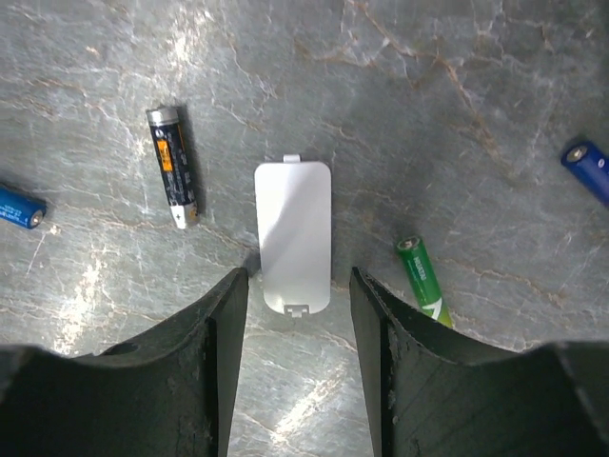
How far in front of the end effector tip, along its axis, is the dark grey battery at (164, 121)? Use mm. 23 mm
How much further along its pointing direction must the tool tip go to reach the level of the blue battery at (584, 159)? Use mm. 11 mm
gripper to the green battery at (411, 249): go left or go right? right
Is the dark grey battery at (164, 121) left or right of the gripper, and by how much? Use mm. 43 mm to the left
